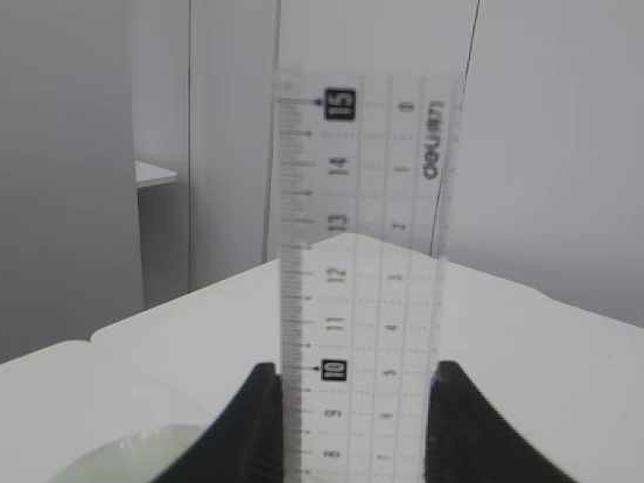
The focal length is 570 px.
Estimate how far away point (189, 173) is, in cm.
170.1
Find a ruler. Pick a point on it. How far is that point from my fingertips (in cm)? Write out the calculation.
Where the fingertips would meet: at (352, 377), depth: about 12.1 cm
Ruler: at (368, 140), depth: about 9.8 cm
Forward = object depth - fingertip depth = 9.8 - 12.1 = -2.3 cm
Right of the fingertips: about 0.3 cm
Down from the fingertips: about -4.6 cm
Total distance = sqrt(forward^2 + right^2 + down^2) = sqrt((-2.3)^2 + 0.3^2 + (-4.6)^2) = 5.2 cm
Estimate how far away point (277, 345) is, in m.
0.771
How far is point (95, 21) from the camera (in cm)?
129.6
